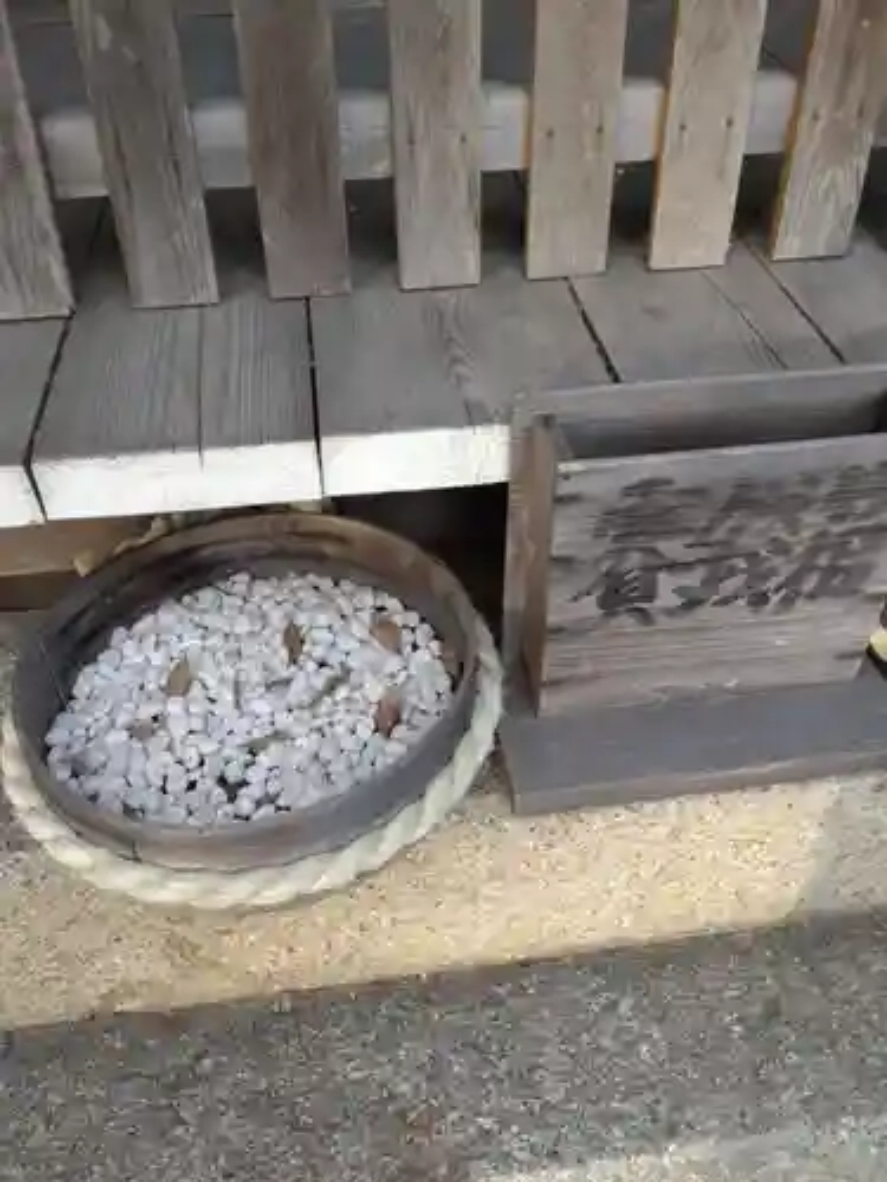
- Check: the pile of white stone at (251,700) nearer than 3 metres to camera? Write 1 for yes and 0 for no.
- 1
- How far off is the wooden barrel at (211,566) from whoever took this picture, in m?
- Roughly 1.50 metres.
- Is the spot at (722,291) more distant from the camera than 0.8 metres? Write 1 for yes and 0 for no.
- 1
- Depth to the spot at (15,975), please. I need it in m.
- Roughly 1.32 metres.
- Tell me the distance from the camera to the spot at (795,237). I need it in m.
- Roughly 1.39 metres.
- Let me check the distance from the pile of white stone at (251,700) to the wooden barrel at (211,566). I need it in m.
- Roughly 0.15 metres.
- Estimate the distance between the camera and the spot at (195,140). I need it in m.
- Roughly 1.28 metres.
